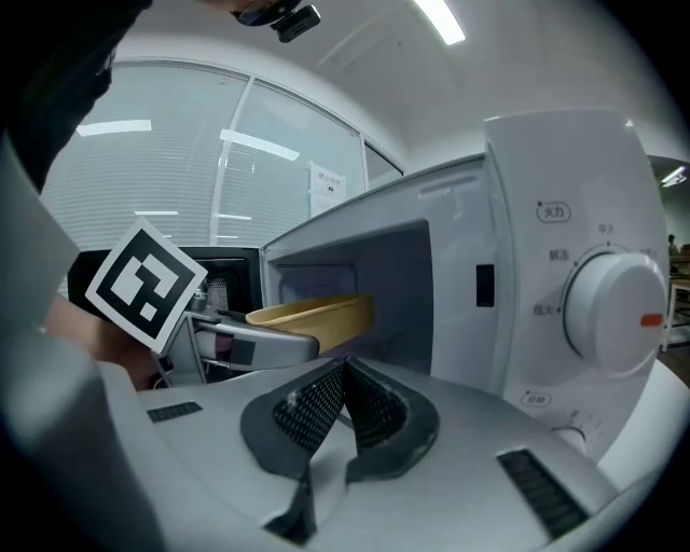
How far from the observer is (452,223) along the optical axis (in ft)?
0.27

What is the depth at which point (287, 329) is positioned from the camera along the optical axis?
0.14 metres

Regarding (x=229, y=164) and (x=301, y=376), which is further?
(x=229, y=164)

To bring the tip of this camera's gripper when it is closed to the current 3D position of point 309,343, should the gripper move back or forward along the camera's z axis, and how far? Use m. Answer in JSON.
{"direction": "forward", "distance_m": 0.035}

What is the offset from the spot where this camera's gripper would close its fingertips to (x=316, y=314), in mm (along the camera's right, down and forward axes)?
(-23, -14, 56)

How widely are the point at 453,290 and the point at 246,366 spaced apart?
15.7 cm

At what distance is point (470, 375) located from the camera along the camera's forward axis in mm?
77

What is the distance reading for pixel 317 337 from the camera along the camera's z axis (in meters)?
0.16

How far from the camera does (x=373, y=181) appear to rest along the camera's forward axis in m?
1.44

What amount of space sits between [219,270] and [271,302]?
0.352 ft

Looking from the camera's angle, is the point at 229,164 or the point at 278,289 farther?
the point at 229,164

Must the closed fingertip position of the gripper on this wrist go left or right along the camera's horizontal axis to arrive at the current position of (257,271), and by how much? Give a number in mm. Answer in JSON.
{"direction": "left", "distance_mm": 155}

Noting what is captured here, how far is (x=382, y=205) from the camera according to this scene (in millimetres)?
112

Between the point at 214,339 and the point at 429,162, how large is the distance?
256.1 centimetres

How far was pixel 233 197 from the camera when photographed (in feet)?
2.13

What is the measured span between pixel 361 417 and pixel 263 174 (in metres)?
1.03

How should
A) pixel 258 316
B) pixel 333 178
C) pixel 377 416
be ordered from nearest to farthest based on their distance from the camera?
pixel 377 416 < pixel 258 316 < pixel 333 178

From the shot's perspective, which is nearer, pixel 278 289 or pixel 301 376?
pixel 301 376

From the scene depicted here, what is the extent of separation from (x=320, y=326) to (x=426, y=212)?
0.462 feet

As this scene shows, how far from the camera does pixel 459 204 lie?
0.254 ft

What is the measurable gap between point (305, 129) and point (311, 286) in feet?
3.93

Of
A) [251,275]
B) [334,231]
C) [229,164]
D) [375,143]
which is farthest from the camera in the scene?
[375,143]

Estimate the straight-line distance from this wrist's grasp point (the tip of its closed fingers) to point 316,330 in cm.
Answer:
6.1

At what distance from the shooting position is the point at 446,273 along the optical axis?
88 millimetres

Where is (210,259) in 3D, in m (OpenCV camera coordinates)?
(-0.218, -0.027, 0.219)

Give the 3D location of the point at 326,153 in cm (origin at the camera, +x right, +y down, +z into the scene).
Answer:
(-14.1, -89.7, 102.3)

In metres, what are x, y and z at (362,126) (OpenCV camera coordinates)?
(0.180, -1.553, 1.333)
